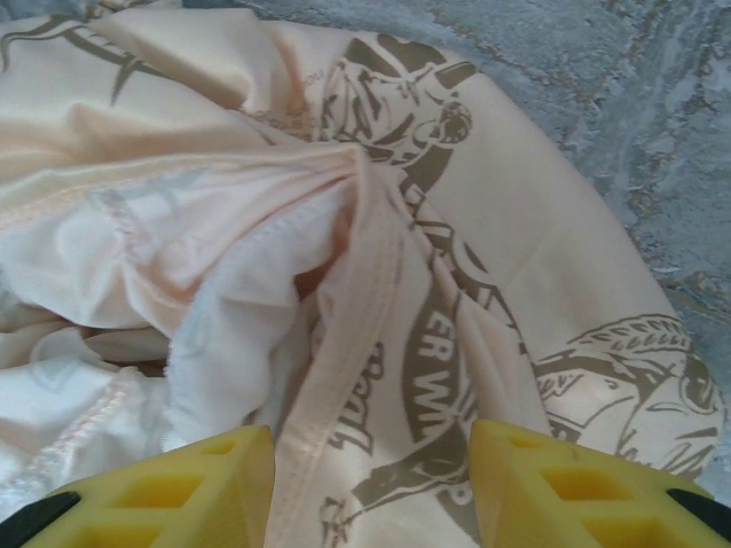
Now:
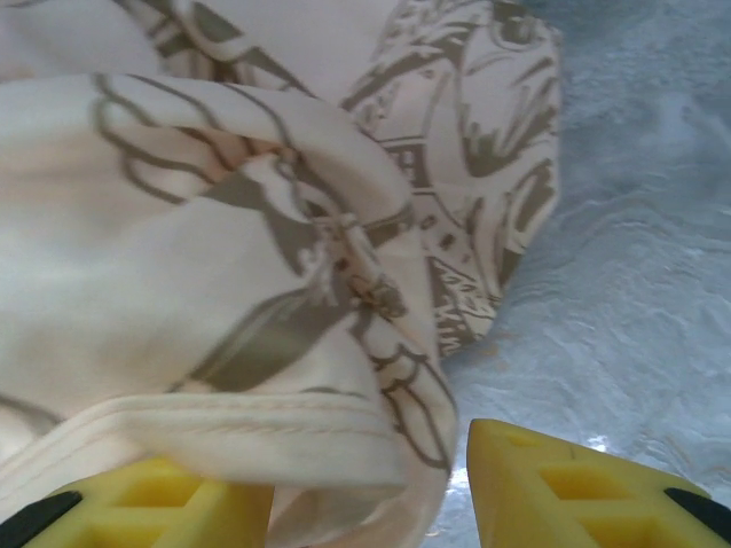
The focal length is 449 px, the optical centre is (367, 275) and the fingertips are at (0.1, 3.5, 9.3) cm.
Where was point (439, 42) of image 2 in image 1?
[635, 370]
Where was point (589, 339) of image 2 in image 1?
out of view
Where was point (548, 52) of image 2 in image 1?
[717, 423]
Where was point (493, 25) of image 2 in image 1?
[683, 379]
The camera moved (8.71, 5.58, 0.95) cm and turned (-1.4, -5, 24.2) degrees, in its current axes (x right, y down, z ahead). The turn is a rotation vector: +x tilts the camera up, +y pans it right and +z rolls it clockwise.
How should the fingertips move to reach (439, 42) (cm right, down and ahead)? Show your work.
Same point in image 1: (635, 370)
Lens distortion: small
With the camera's turn undone = (635, 370) rotated by (1.4, 5, -24.2) degrees = (704, 231)
Disparity in x = 704 - 439 = 265 px
Pixels from centre = 704 - 367 = 337 px
Depth = (focal length × move right - pixels from centre × move ahead) / disparity = (449 × 8.71 - 337 × 0.95) / 265 = (3910.79 - 320.15) / 265 = 3590.64 / 265 = 13.5 cm
Right of the camera = (x - centre x) × depth / focal length = (439 - 367) × 13.5 / 449 = 2.2 cm
Down from the camera = (y - centre y) × depth / focal length = (42 - 275) × 13.5 / 449 = -7.0 cm
From the fingertips = (right, down, depth) - fingertips = (2.2, -7.0, 13.5) - (0.1, 3.5, 9.3) = (2.1, -10.5, 4.2) cm
Is that point where the fingertips would close? no
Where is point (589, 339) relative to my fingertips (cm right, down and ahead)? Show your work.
Same point in image 1: out of view, so can't triangulate
Estimated depth ≈ 15.4 cm
Right of the camera = (x - centre x) × depth / focal length = (589 - 367) × 15.4 / 449 = 7.6 cm
Down from the camera = (y - centre y) × depth / focal length = (339 - 275) × 15.4 / 449 = 2.2 cm
From the fingertips = (right, down, depth) - fingertips = (7.6, 2.2, 15.4) - (0.1, 3.5, 9.3) = (7.5, -1.3, 6.1) cm
Is that point where the fingertips would close? no
